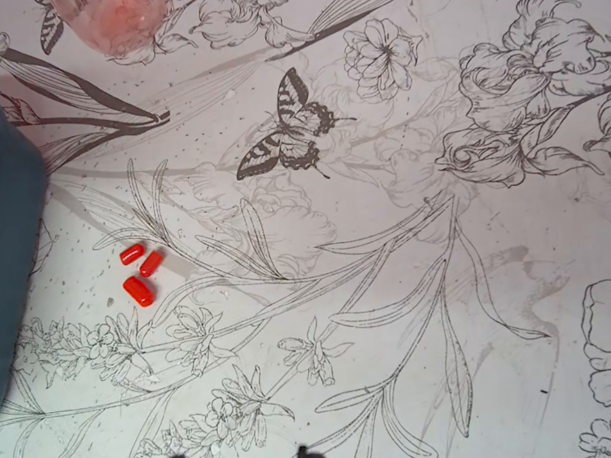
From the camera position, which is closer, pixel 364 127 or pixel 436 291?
pixel 436 291

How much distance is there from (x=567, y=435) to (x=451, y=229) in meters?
0.120

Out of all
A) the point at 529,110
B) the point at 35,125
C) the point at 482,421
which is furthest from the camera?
the point at 35,125

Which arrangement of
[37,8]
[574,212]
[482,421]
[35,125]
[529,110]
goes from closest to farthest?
1. [482,421]
2. [574,212]
3. [529,110]
4. [35,125]
5. [37,8]

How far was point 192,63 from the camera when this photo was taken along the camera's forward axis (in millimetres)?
346

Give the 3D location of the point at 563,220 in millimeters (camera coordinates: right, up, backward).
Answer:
(152, 5, -287)

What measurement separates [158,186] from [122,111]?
75 mm

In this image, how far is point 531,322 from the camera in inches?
10.75

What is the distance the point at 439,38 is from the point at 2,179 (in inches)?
12.55

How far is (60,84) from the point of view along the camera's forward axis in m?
0.355

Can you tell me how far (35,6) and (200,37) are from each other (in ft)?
0.590

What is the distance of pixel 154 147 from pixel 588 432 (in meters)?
0.323

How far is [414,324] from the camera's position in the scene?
0.278 m

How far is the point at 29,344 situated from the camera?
295mm

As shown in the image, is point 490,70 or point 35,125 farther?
point 35,125

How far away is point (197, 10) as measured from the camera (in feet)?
1.181

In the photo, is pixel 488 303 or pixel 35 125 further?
pixel 35 125

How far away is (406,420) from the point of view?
0.264 m

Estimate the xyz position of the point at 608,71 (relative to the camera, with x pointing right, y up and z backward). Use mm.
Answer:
(190, 94, -310)

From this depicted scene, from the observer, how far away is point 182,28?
1.171 ft

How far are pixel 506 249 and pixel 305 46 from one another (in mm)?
196

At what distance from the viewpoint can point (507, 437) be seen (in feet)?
0.846

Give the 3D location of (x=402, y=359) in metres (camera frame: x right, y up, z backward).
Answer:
(0.056, -0.074, -0.273)
